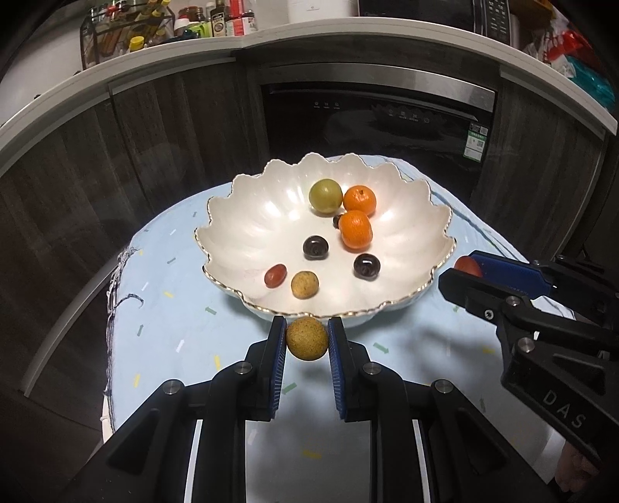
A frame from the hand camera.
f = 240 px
Estimate the distance between the camera and the spot at pixel 363,378. Give it in cm. Answer in a sentence.
The spot at pixel 363,378 lies at roughly 7.5 cm from the camera.
Estimate the distance between the camera and the spot at pixel 407,298. Give it in cm. Answer in a sentence.
The spot at pixel 407,298 lies at roughly 16.5 cm from the camera.
Estimate the distance between the camera and the spot at pixel 388,452. Give it in cm. Answer in a sentence.
The spot at pixel 388,452 lies at roughly 4.4 cm from the camera.
Estimate the distance between the camera and the spot at pixel 479,375. Give it in cm. Answer in a sentence.
The spot at pixel 479,375 lies at roughly 16.4 cm from the camera.
Estimate the distance between the camera and the spot at pixel 329,458. Give it in cm. Answer in a sentence.
The spot at pixel 329,458 lies at roughly 13.9 cm from the camera.
